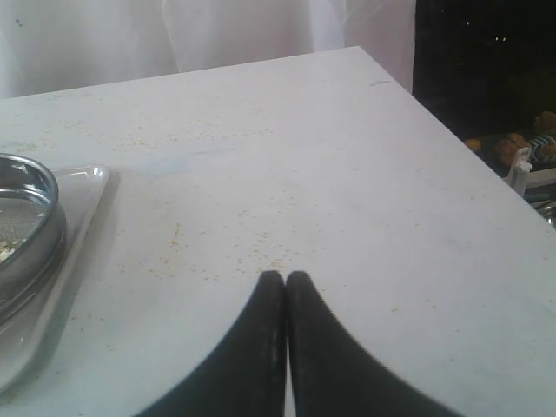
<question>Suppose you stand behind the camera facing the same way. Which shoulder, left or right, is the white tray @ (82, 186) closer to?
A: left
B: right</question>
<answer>A</answer>
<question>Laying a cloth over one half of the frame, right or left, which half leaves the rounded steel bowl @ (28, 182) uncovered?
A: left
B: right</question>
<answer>B</answer>
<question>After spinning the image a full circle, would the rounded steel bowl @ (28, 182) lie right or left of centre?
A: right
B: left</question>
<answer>B</answer>
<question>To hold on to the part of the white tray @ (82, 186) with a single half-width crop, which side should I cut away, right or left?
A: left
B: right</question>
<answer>B</answer>
